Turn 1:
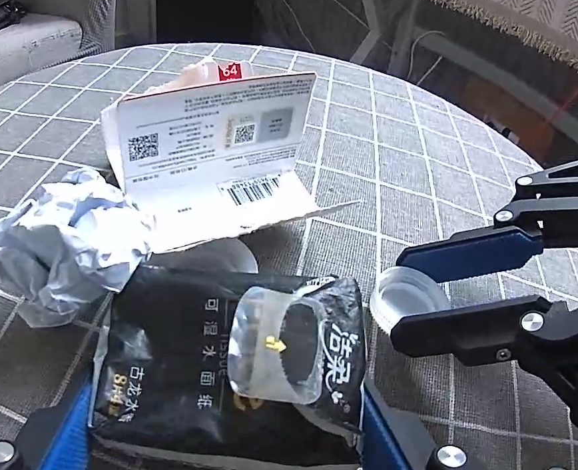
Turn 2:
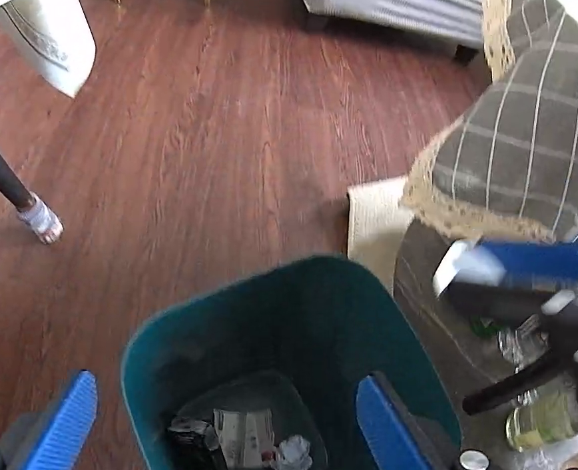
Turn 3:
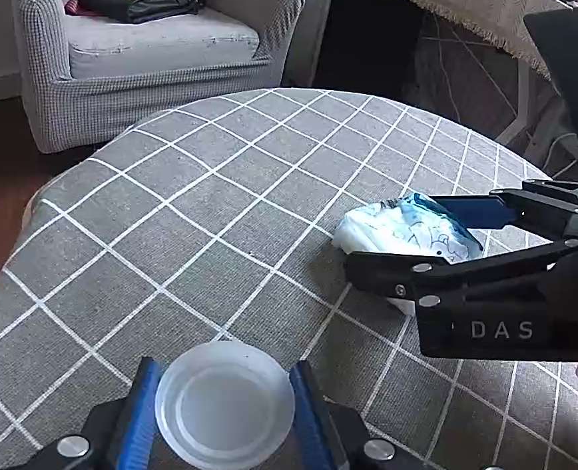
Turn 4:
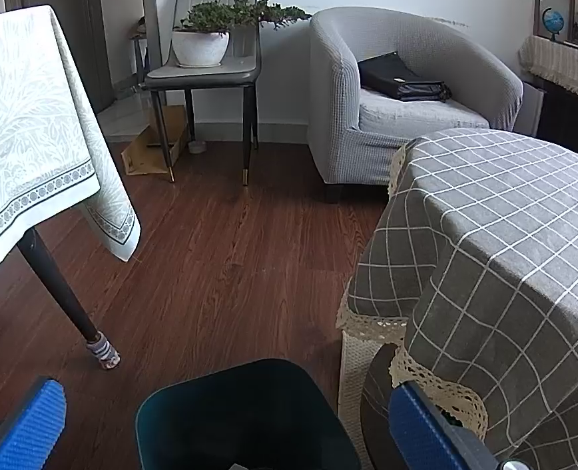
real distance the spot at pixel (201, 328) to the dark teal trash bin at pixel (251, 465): 37.8cm
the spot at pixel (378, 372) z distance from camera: 66.7cm
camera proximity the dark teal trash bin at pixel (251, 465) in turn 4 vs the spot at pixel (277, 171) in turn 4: the dark teal trash bin at pixel (251, 465) in turn 4
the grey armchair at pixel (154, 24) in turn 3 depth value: 89.8cm
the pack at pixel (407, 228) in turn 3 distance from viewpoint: 20.4cm
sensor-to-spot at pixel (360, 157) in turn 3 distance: 27.7cm
